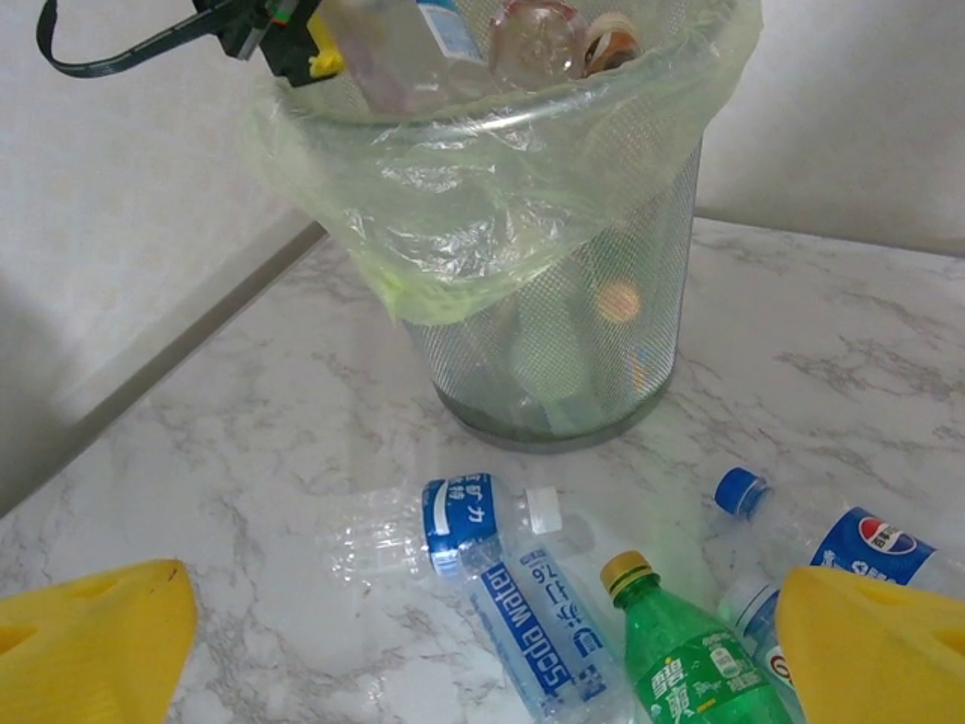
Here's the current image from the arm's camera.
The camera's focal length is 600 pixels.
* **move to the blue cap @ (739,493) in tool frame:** 6.3 inches right, 6.3 inches down, 9.5 inches forward
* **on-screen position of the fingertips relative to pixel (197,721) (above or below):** above
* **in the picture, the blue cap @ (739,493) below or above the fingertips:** above
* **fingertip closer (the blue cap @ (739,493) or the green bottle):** the green bottle
